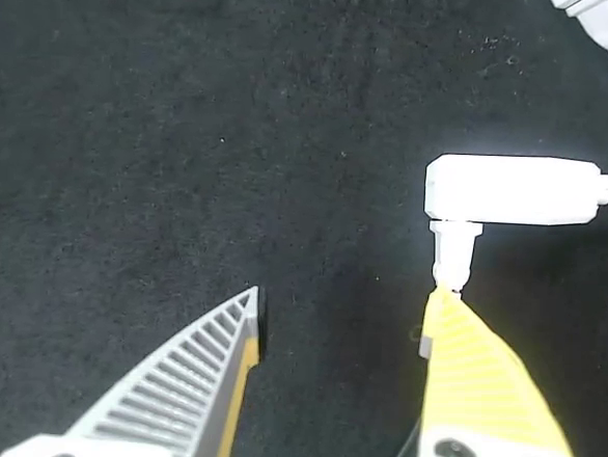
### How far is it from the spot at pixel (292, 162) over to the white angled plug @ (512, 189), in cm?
7.5

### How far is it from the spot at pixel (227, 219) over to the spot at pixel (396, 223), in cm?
6.2

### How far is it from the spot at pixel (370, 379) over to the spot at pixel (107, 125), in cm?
13.4

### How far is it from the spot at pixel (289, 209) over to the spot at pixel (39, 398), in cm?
11.1

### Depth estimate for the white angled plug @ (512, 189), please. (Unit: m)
0.149

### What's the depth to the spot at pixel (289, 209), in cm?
17.4

